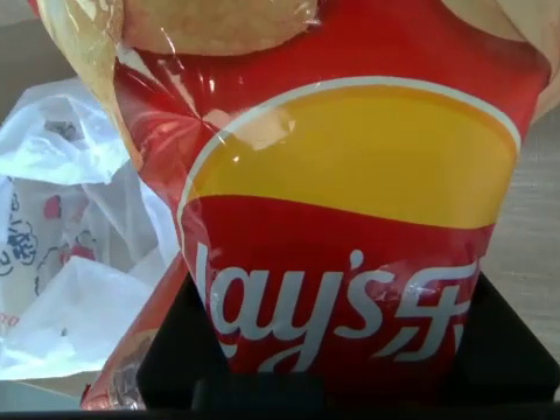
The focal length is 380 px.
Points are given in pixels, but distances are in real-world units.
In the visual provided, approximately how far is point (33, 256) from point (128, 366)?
38.1 centimetres

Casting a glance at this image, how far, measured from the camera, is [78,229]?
17.12 inches

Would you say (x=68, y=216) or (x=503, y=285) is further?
(x=68, y=216)

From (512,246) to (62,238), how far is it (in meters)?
0.46

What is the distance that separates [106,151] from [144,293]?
0.14 meters

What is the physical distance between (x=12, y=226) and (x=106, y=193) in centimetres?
9.9

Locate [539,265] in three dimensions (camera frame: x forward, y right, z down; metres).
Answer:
(0.285, 0.197, 0.042)

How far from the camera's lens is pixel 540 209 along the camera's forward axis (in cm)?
29.1

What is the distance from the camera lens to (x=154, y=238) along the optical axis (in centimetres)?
39.3

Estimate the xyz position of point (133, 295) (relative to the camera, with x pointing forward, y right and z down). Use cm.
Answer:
(35.7, -13.6, 8.0)

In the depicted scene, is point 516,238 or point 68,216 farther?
point 68,216

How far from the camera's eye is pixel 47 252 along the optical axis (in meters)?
0.44

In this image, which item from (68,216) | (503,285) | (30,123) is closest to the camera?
(503,285)

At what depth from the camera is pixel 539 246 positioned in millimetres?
287

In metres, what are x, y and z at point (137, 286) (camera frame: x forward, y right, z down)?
(0.363, -0.135, 0.072)

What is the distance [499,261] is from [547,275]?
3.3cm

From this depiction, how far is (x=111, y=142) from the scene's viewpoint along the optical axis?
0.35m

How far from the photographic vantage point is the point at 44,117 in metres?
0.35

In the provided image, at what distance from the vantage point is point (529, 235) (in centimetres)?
29.1

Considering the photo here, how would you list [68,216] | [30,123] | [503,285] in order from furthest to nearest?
[68,216]
[30,123]
[503,285]

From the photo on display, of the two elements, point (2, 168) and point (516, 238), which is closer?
point (516, 238)

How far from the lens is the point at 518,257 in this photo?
291mm
